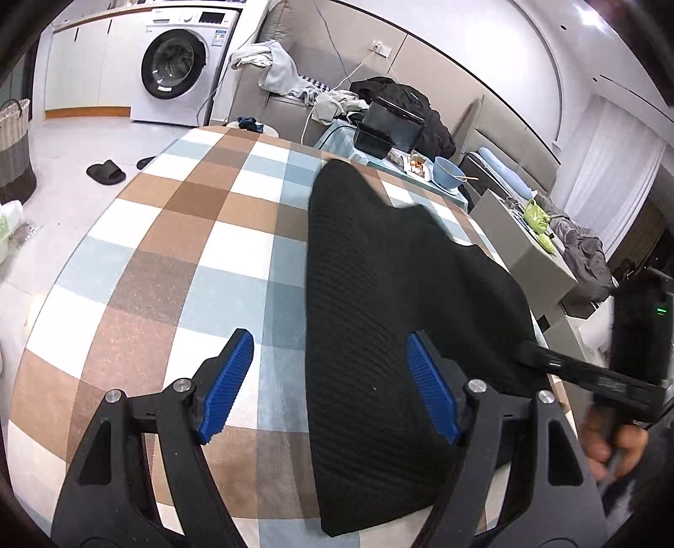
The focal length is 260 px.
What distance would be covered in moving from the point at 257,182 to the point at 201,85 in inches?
78.50

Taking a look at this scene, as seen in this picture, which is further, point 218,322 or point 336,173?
point 336,173

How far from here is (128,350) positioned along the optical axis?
15.0 cm

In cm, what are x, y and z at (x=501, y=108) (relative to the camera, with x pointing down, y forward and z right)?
(-180.4, 203.3, 199.6)

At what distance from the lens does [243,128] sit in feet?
4.69

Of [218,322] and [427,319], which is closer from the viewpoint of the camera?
[218,322]

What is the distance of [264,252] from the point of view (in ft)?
0.91

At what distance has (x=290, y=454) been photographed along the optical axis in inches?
5.88

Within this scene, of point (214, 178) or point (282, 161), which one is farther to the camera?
point (282, 161)

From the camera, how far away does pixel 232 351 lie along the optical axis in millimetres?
94

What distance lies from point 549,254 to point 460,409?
1.05 meters

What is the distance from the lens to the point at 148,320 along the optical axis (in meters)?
0.17

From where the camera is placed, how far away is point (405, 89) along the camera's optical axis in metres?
1.73

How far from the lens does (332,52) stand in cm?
187.8

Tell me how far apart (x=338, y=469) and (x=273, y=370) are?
0.320 ft

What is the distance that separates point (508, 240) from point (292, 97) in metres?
1.61

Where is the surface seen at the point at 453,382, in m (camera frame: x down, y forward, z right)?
(0.040, 0.075, 0.044)

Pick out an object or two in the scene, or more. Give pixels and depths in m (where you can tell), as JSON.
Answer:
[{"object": "black box", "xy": [394, 127], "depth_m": 1.220}, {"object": "black ribbed knit garment", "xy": [392, 304]}, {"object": "blue bowl", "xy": [449, 172], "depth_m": 1.201}, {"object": "white washing machine", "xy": [181, 68], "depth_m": 1.417}]
